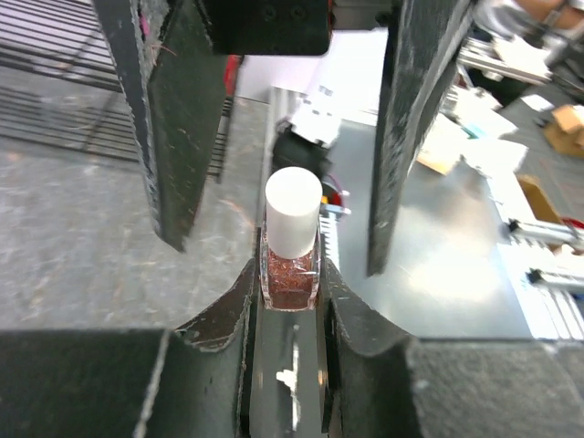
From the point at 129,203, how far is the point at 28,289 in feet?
0.54

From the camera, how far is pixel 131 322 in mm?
432

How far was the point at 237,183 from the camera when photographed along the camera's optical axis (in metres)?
0.60

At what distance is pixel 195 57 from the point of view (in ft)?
0.35

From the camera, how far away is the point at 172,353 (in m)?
0.03

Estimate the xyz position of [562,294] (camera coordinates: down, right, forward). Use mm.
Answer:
(139, 497, 663)

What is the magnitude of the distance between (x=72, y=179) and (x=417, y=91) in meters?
0.57

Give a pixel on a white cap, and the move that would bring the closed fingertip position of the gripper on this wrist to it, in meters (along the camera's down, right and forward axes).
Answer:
[293,212], offset (-0.021, 0.001, -0.054)

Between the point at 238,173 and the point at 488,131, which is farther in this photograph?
the point at 488,131

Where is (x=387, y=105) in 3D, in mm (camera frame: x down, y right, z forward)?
(-26, 20, 80)

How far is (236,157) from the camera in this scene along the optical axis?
0.64 meters

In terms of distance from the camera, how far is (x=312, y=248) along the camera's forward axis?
4.71 inches

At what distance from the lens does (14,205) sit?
0.48 metres

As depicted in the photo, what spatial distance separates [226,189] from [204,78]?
1.594 feet

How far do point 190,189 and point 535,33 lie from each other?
1522 millimetres

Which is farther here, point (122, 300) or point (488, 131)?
point (488, 131)

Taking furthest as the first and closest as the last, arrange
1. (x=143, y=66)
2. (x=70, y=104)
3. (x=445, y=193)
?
(x=445, y=193) → (x=70, y=104) → (x=143, y=66)

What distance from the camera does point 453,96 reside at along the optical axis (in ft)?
2.95
